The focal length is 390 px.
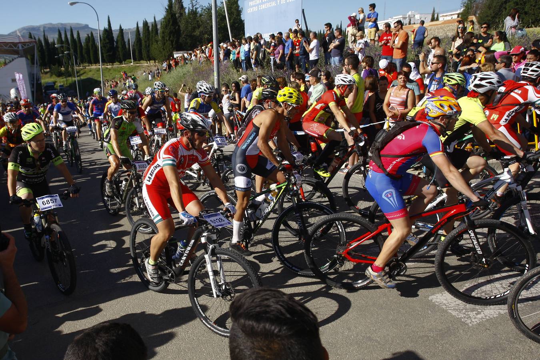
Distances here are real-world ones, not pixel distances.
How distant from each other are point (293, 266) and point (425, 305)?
5.04ft

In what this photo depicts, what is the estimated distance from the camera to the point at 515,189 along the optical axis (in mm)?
4352

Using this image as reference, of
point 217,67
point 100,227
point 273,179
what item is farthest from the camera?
point 217,67

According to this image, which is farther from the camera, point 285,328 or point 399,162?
point 399,162

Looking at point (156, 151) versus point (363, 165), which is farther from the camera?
point (156, 151)

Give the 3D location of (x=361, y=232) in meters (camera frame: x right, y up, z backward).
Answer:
(1.00, -0.58, -4.34)

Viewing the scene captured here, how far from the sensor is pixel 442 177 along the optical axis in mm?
4590

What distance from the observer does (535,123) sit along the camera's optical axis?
6.73m

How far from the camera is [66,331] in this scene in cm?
399

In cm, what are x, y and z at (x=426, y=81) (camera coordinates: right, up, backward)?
(404, 256, -1020)

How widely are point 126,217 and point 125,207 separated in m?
0.38

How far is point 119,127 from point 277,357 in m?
7.32

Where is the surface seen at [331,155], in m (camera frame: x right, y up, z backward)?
(1.14, 0.46, -7.25)

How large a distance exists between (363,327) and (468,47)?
10707mm

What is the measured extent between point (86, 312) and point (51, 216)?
138cm

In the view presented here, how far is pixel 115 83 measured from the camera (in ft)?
157

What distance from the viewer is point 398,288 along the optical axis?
14.3 ft

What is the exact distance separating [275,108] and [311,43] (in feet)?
31.3

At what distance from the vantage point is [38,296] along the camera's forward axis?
185 inches

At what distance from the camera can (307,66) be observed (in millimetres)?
15516

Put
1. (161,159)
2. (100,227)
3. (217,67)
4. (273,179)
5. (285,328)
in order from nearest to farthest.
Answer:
(285,328) < (161,159) < (273,179) < (100,227) < (217,67)

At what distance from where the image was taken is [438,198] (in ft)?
14.9
